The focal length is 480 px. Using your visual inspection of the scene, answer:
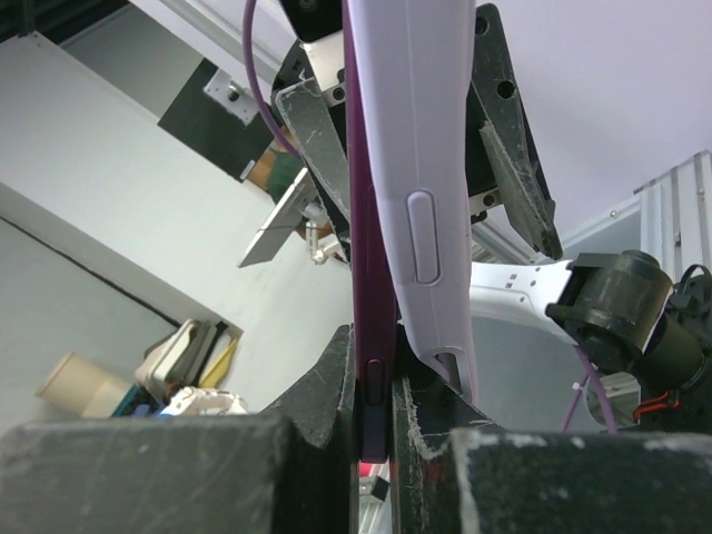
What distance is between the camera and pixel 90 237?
2479 mm

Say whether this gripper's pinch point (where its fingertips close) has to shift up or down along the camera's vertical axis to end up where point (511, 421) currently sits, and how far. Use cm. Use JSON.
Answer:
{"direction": "down", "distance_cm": 16.4}

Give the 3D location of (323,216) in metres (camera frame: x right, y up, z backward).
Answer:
(-0.081, 0.127, -1.222)

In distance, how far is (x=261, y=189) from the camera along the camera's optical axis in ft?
10.19

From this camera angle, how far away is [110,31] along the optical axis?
10.354 ft

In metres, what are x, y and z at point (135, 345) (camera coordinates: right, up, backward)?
(-1.159, -0.413, -2.583)

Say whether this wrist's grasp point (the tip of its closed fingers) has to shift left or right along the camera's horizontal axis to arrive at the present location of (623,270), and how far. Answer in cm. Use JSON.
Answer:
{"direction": "right", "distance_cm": 20.9}

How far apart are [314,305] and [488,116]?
8.993 ft

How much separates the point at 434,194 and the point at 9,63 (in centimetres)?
338.9

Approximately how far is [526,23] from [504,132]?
426mm

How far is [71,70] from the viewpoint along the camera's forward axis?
2836mm

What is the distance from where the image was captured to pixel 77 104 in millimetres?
2749

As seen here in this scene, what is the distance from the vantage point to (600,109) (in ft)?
1.90

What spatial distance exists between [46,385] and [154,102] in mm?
1781

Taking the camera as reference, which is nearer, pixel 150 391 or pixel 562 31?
pixel 562 31

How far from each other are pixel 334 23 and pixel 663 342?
359mm

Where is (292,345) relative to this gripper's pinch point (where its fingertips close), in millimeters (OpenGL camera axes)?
(-361, -412, -2580)

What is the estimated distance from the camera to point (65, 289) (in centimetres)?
254.3

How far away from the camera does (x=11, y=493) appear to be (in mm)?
32

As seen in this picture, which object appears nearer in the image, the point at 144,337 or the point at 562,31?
the point at 562,31

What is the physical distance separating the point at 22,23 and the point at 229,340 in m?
2.08

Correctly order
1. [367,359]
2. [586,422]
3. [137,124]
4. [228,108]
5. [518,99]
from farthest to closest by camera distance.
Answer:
[137,124]
[228,108]
[586,422]
[518,99]
[367,359]

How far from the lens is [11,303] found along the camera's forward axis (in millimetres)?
2401

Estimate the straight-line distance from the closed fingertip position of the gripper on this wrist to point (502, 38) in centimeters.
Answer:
15.6

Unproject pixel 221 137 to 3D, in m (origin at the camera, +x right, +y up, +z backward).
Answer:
(-0.309, 0.300, -1.136)

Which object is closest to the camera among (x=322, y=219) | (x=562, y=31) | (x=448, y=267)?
(x=448, y=267)

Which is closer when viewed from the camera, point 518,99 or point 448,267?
point 448,267
